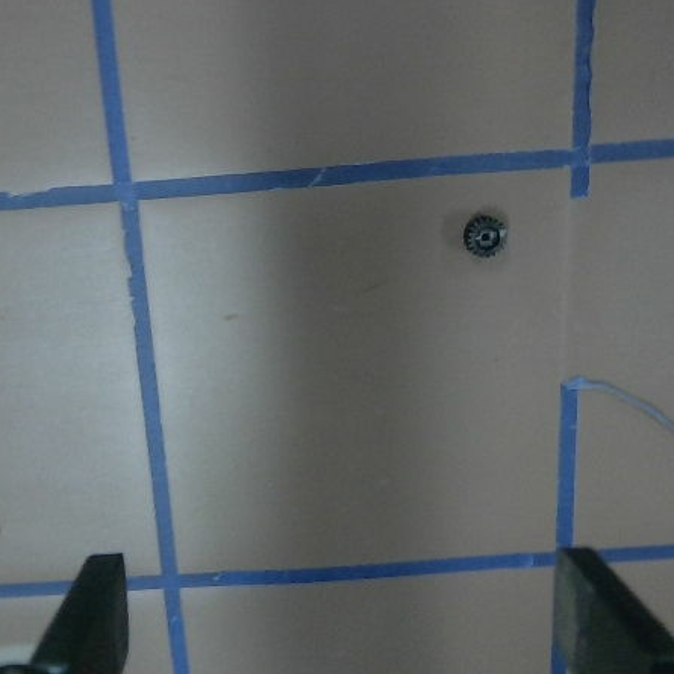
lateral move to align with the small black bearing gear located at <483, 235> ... right by 9.6cm
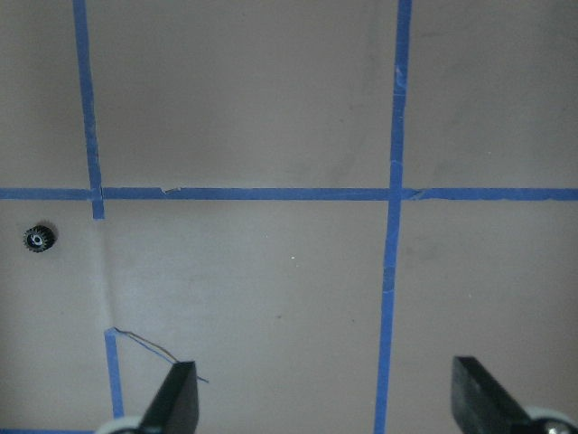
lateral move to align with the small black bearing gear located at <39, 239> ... left by 22.7cm
